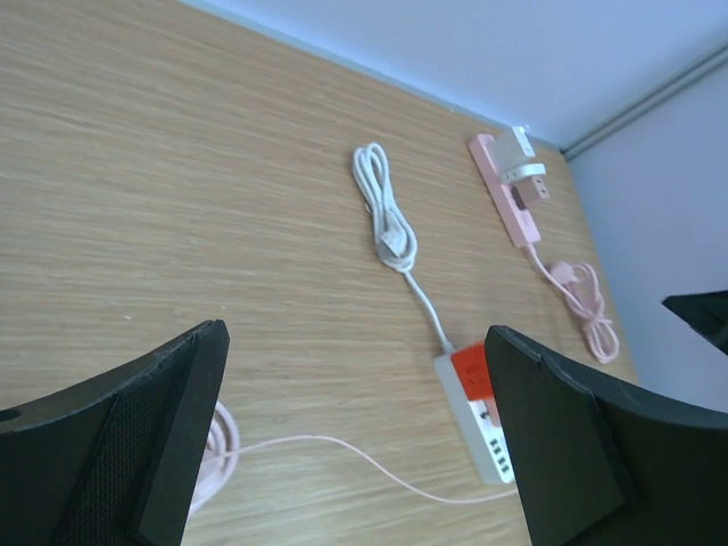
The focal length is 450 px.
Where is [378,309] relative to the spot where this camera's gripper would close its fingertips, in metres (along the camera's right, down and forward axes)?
(0.019, 0.022, 0.378)

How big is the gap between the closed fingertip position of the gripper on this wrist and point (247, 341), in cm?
30.2

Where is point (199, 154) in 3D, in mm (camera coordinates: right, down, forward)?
(-175, -129, 471)

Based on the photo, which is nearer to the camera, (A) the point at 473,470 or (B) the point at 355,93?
(A) the point at 473,470

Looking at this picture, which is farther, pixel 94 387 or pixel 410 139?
pixel 410 139

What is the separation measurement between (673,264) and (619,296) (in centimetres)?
11.3

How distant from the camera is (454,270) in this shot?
24.64 inches

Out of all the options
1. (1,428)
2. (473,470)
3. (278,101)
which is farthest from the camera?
(278,101)

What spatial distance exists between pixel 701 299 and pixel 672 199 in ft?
1.343

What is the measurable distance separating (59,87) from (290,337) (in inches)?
12.68

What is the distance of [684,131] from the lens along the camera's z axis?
807 millimetres

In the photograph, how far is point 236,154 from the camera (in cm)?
49.6

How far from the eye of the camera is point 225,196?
47.1 cm

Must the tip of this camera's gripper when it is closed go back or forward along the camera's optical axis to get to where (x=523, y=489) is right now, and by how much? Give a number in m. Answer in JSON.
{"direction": "back", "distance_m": 0.033}

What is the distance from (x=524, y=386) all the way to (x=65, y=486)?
0.325 feet

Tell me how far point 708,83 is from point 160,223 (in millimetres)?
926

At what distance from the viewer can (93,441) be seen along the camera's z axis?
0.244 feet

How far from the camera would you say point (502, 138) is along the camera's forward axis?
28.19 inches

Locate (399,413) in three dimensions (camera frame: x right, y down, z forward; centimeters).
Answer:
(3.8, 15.2, 49.2)

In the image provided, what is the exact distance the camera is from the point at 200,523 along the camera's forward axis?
0.353 meters

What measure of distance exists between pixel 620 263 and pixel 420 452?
2.084 ft

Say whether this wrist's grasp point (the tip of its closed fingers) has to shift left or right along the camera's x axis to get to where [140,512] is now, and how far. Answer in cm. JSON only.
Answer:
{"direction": "left", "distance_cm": 4.3}

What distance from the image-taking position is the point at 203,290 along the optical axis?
421 millimetres

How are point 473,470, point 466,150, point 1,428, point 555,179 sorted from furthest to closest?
point 555,179, point 466,150, point 473,470, point 1,428

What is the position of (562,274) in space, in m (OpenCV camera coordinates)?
(0.323, -0.001, 0.729)

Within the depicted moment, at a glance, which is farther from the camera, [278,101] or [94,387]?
[278,101]

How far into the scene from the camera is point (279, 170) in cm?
52.2
